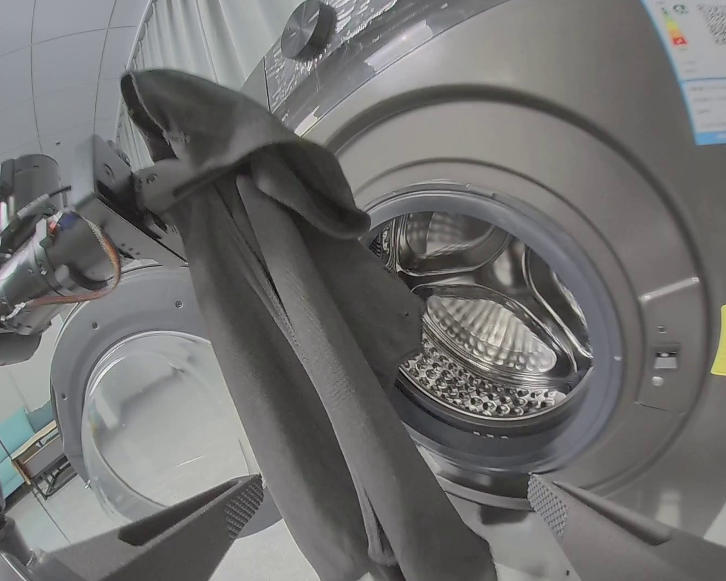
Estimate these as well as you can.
Is pixel 437,288 at a shallower depth than pixel 491,455?
A: No
B: Yes
A: No
Next: pixel 183,534 or pixel 632,461, which is closer to the camera?
A: pixel 632,461
B: pixel 183,534
B: pixel 183,534
What's the camera's distance to pixel 145,187?
A: 10.2 centimetres
B: 14.7 centimetres
B: 14.7 centimetres
camera to pixel 607,433 distance pls
A: 68.1 centimetres
B: 33.9 centimetres
C: 16.9 centimetres
C: 16.9 centimetres
In three-dimensional space, how far apart are pixel 632,461 and pixel 183,534?
A: 31.3 centimetres
B: 4.5 centimetres
C: 16.4 centimetres
D: 8.6 centimetres
A: 31.3 centimetres
At what distance from the camera does pixel 537,136 appear?
A: 7.0 centimetres
B: 15.1 centimetres
B: 15.1 centimetres
How far do you reckon pixel 145,187 is from pixel 437,288?
A: 53.2 centimetres
B: 79.6 centimetres
C: 119.3 centimetres
A: 53.2 centimetres
